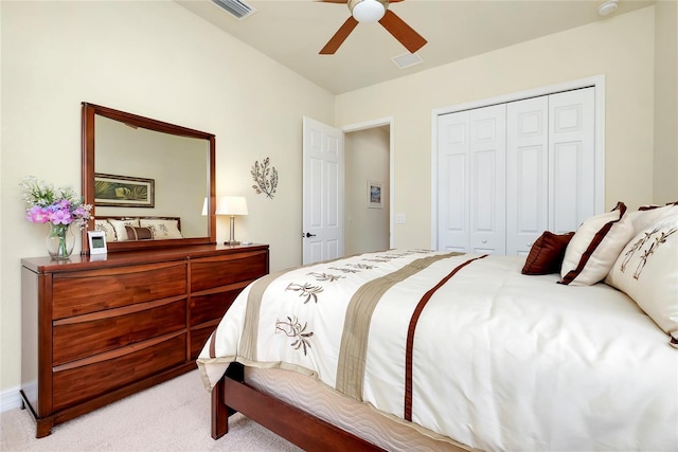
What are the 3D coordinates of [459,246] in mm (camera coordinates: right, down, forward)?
(1375, 230, 3545)

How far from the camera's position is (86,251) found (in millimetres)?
2043

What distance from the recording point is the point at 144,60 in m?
2.39

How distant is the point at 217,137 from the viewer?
2934 mm

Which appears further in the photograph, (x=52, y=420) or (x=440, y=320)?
(x=52, y=420)

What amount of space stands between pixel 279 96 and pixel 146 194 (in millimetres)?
1891

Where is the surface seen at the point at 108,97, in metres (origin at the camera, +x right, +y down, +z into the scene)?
(-1.63, -0.91, 2.20)

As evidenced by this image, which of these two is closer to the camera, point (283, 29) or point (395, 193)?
point (283, 29)

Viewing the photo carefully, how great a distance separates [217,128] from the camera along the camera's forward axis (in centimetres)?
293

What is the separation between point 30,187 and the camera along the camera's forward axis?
183cm

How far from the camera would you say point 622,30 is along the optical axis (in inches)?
106

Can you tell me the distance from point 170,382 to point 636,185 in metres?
4.00

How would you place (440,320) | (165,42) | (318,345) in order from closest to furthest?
(440,320), (318,345), (165,42)

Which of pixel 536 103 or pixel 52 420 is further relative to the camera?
pixel 536 103

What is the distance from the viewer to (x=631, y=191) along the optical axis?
2.70 m

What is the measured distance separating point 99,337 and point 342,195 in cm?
316

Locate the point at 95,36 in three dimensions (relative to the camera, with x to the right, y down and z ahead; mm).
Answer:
(-1675, -1306, 2135)

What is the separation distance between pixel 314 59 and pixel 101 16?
195 cm

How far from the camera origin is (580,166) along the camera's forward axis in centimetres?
293

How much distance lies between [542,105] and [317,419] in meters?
3.43

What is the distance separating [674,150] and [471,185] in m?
1.55

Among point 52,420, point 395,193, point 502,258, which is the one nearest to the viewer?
point 52,420

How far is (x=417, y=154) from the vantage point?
3748 millimetres
